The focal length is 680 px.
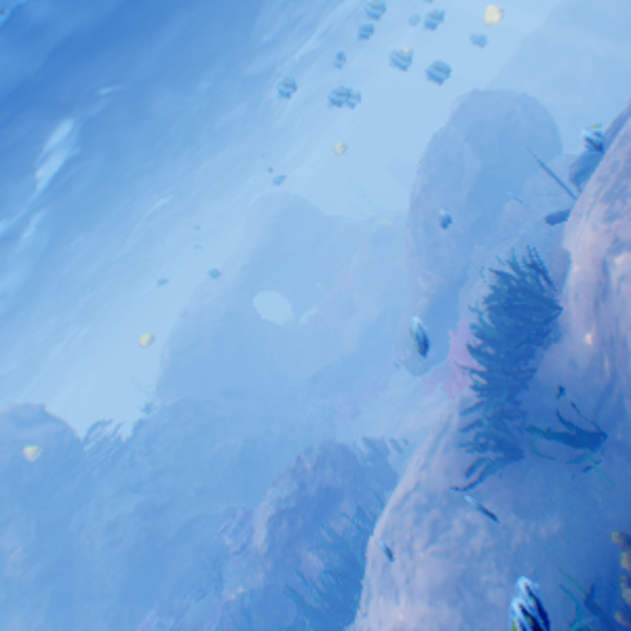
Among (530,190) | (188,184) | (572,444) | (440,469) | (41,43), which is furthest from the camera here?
(188,184)

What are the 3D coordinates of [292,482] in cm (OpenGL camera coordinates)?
(-56, -376, -1651)

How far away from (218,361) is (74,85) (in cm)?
1738

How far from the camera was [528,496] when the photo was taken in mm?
9884

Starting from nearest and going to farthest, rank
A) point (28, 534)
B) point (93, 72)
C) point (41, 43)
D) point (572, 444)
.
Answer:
point (572, 444)
point (41, 43)
point (93, 72)
point (28, 534)

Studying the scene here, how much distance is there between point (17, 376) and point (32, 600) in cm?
2029

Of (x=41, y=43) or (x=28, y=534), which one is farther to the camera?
(x=28, y=534)

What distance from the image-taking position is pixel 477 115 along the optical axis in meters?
24.0

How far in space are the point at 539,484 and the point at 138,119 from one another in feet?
53.0

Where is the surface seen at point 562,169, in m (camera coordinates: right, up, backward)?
(7.96, 4.80, -21.46)

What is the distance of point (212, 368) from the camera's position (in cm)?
3109

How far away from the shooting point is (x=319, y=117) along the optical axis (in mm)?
47838

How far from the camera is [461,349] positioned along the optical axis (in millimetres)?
17463

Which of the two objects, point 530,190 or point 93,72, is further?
point 530,190

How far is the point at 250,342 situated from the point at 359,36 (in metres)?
19.3

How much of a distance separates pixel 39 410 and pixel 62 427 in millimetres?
1069

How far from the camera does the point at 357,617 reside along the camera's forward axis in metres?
12.6

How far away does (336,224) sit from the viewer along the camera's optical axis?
128 ft

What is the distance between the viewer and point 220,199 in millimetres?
42906

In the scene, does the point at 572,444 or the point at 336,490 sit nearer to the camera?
the point at 572,444

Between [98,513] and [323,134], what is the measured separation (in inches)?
1689

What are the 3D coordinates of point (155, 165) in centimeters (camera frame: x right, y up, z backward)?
(-632, 599, -2586)

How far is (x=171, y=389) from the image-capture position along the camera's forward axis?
30757 millimetres
